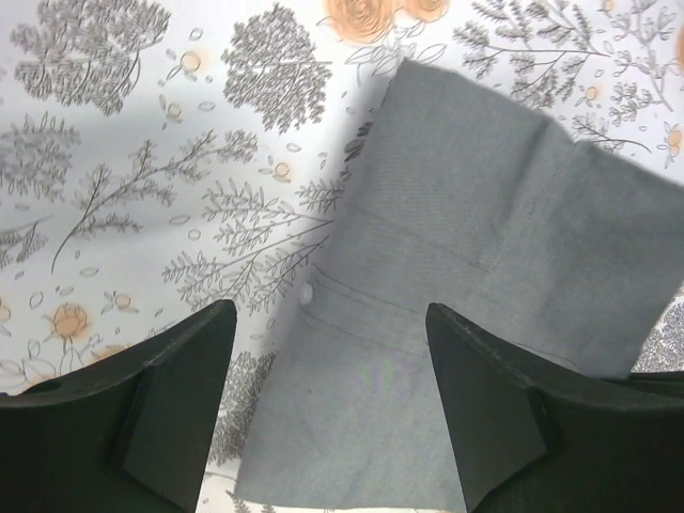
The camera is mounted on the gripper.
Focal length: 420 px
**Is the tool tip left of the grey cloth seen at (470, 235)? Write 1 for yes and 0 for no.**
1

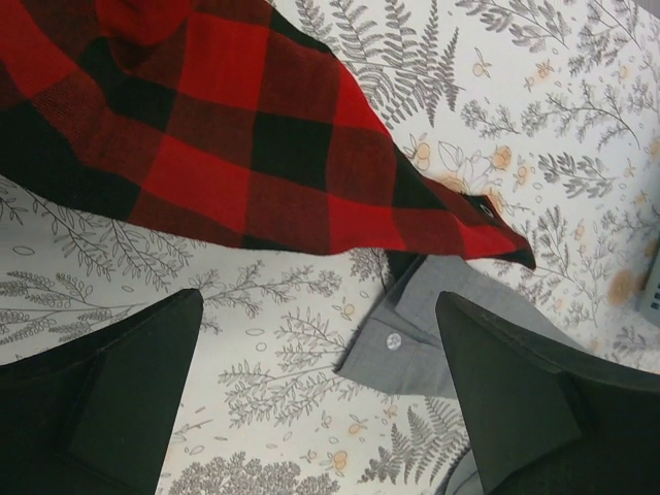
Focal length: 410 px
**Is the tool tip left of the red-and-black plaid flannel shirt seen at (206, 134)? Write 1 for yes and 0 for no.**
0

